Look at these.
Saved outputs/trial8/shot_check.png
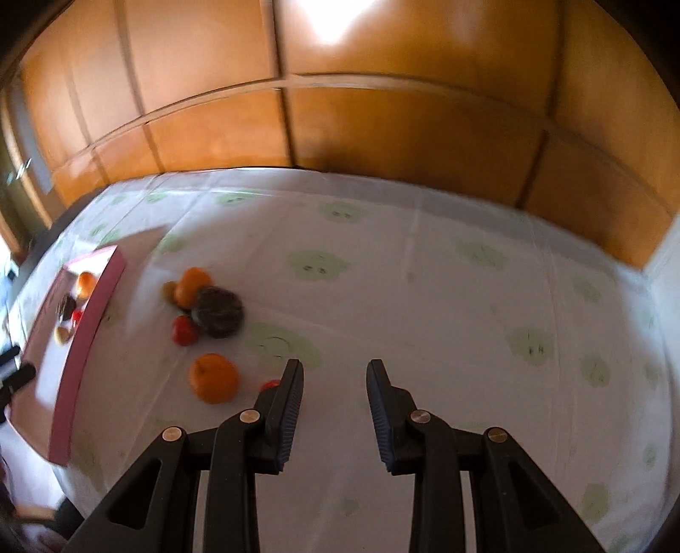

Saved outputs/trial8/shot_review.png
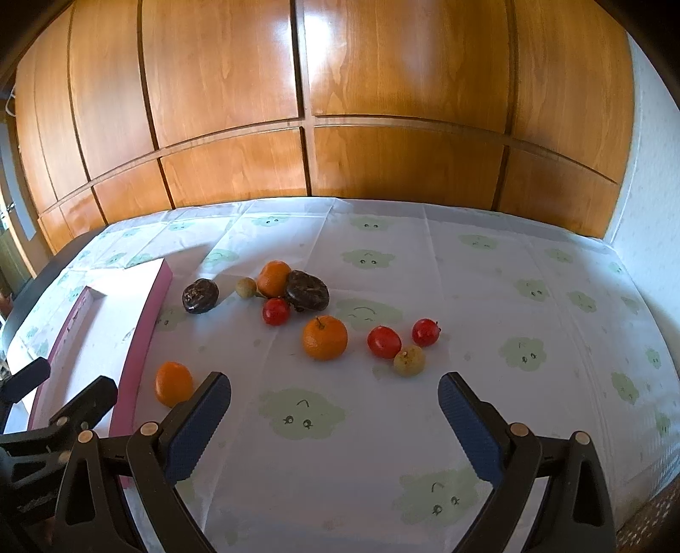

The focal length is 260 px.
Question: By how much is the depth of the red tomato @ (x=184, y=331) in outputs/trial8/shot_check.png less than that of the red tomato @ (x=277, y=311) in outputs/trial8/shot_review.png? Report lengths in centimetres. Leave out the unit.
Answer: 4.8

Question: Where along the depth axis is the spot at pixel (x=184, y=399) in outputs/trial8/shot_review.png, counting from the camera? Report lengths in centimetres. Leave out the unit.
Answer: 18.1

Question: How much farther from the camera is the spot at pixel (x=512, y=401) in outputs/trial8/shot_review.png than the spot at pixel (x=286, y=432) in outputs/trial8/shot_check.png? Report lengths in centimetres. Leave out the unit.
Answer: 10.5

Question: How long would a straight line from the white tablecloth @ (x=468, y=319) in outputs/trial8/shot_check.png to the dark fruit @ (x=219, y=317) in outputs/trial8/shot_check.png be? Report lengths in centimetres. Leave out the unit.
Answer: 21.9

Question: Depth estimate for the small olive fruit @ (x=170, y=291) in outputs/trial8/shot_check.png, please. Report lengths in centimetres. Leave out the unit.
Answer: 22.9

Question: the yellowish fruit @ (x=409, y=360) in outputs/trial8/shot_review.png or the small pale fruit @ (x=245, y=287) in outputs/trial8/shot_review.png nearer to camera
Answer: yellowish fruit

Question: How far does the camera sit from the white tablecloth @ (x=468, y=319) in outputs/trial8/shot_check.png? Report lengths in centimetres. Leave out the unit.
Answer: 22.0

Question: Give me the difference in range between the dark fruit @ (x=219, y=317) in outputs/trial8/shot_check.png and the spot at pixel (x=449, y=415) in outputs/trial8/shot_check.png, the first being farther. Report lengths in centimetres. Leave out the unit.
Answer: 2.9

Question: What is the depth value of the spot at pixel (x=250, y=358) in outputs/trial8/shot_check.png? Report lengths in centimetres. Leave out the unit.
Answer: 20.7

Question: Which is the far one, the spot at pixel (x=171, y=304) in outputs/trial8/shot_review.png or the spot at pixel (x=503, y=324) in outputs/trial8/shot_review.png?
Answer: spot at pixel (x=171, y=304) in outputs/trial8/shot_review.png

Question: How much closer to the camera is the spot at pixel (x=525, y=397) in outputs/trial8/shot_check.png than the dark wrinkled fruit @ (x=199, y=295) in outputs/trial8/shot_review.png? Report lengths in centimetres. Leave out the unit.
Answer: 9.1

